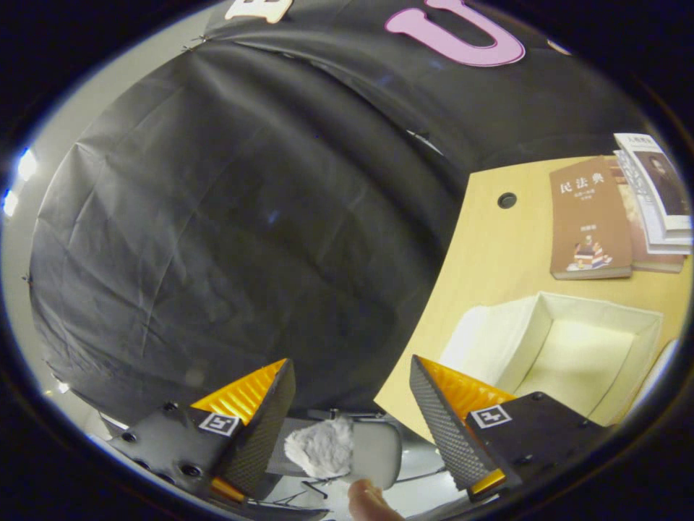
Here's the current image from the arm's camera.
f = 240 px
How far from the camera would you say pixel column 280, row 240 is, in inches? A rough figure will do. Its depth is about 25 in.
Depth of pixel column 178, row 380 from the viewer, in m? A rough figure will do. Approximately 0.55 m.
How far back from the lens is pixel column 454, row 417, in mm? 64 mm from the camera.
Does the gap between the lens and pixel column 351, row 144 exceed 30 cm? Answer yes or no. Yes.
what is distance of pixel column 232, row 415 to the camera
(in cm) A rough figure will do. I'd estimate 7 cm.
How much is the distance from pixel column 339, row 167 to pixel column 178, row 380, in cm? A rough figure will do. Around 96 cm.
